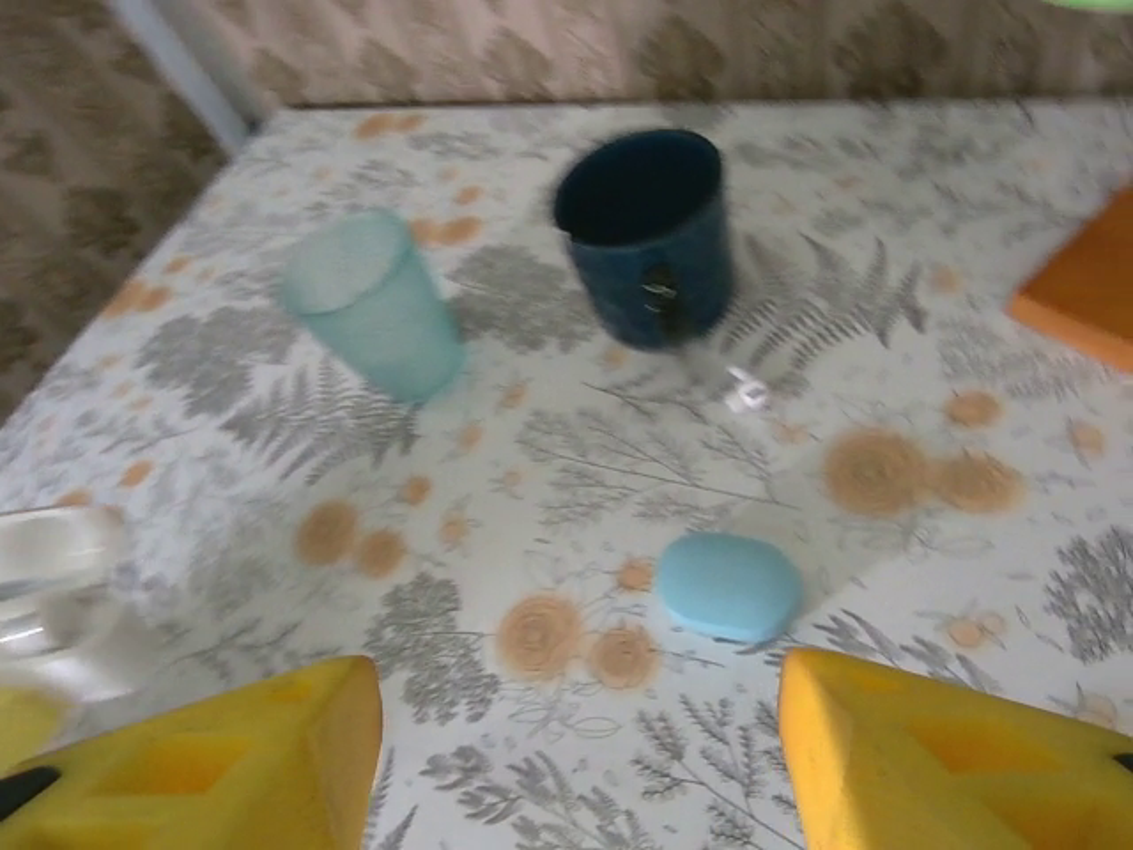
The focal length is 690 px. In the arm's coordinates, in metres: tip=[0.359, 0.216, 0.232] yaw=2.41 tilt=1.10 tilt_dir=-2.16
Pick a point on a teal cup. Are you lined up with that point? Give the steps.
Teal cup: pixel (392, 314)
Where the gripper would land, going straight down: (739, 842)
Gap right in the picture ≈ -0.131 m
Gap up in the picture ≈ 0.233 m
Picture right, in the arm's axes = (cos(yaw), sin(yaw)) = (cos(2.41), sin(2.41)) = (-0.744, 0.668)
Picture up, in the arm's axes = (-sin(yaw), cos(yaw)) = (-0.668, -0.744)
Move = gap right × picture right + gap up × picture up = -0.131 × (-0.744, 0.668) + 0.233 × (-0.668, -0.744) = (-0.058, -0.261) m
New position = tip + move = (0.359, 0.216) + (-0.058, -0.261) = (0.301, -0.045) m
Length of the move = √((-0.058)² + (-0.261)²) = 0.267 m
Lined up (within 0.02 m)? 0.267 ≥ 0.02, so no
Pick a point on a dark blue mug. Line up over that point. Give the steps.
Dark blue mug: pixel (639, 204)
Where the gripper would land, going straight down: (739, 842)
Gap right in the picture ≈ 0.000 m
Gap up in the picture ≈ 0.301 m
Picture right, in the arm's axes = (cos(yaw), sin(yaw)) = (cos(2.41), sin(2.41)) = (-0.744, 0.668)
Picture up, in the arm's axes = (-sin(yaw), cos(yaw)) = (-0.668, -0.744)
Move = gap right × picture right + gap up × picture up = 0.000 × (-0.744, 0.668) + 0.301 × (-0.668, -0.744) = (-0.201, -0.224) m
New position = tip + move = (0.359, 0.216) + (-0.201, -0.224) = (0.158, -0.008) m
Length of the move = √((-0.201)² + (-0.224)²) = 0.301 m
Lined up before the move (within 0.02 m)? 0.301 ≥ 0.02, so no
